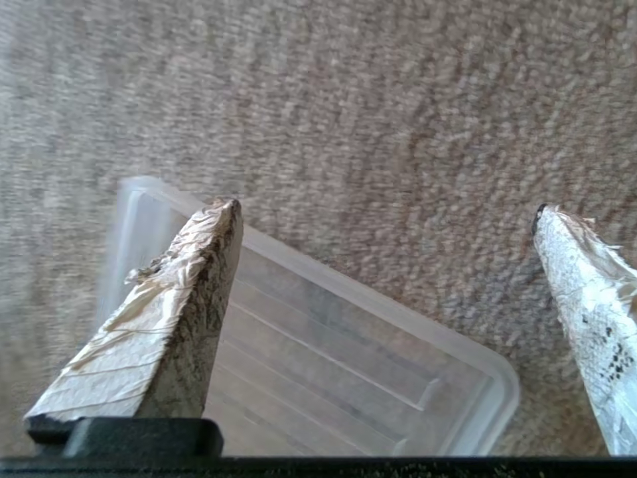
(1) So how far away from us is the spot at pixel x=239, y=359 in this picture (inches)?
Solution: 8.1 in
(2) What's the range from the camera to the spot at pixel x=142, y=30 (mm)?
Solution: 209 mm
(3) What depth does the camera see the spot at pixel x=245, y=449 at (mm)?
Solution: 224 mm
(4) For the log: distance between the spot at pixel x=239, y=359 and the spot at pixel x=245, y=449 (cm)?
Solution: 5.5 cm
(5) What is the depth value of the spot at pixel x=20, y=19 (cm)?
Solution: 24.6 cm
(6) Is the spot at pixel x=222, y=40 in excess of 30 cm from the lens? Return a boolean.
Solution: false
